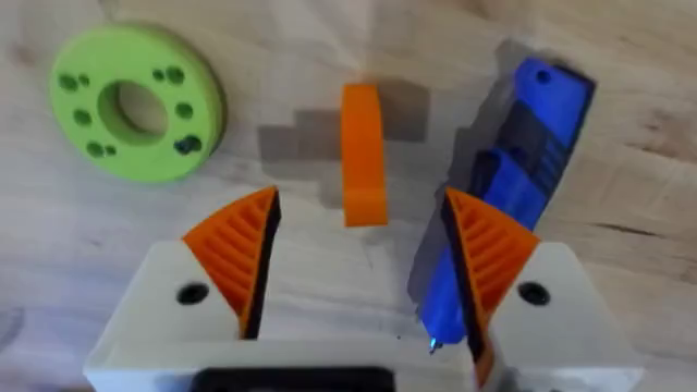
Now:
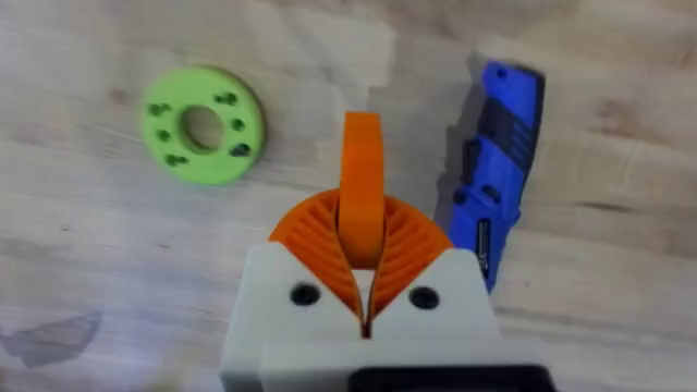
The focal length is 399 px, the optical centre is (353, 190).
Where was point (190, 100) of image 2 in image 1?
[118, 73]
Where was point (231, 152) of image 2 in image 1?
[175, 146]
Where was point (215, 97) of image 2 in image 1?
[153, 71]
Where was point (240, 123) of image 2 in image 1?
[187, 109]
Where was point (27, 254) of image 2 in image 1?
out of view
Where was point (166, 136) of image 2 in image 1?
[86, 119]
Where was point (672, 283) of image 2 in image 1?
[677, 310]
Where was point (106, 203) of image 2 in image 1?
[18, 189]
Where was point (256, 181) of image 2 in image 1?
[213, 176]
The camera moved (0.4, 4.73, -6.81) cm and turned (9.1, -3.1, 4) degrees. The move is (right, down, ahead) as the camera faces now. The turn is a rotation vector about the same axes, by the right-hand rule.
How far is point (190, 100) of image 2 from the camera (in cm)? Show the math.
In image 1: (118, 73)
Lens distortion: small
Corrected for the turn = (118, 73) rotated by (-9.1, 3.1, -4) degrees = (148, 156)
Shift in y = 156 - 100 = 56 px
Pixels from centre = 156 - 190 = -34 px
Depth = (focal length * move down - pixels from centre * move ahead) / shift = (399 * 4.73 - (-34) * (-6.81)) / 56 = (1887.27 - 231.54) / 56 = 1655.73 / 56 = 29.6 cm
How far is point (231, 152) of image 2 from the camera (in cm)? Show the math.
In image 1: (175, 146)
Lens distortion: small
Corrected for the turn = (175, 146) rotated by (-9.1, 3.1, -4) degrees = (200, 221)
Shift in y = 221 - 152 = 69 px
Pixels from centre = 221 - 190 = 31 px
Depth = (focal length * move down - pixels from centre * move ahead) / shift = (399 * 4.73 - 31 * (-6.81)) / 69 = (1887.27 - (-211.11)) / 69 = 2098.38 / 69 = 30.4 cm
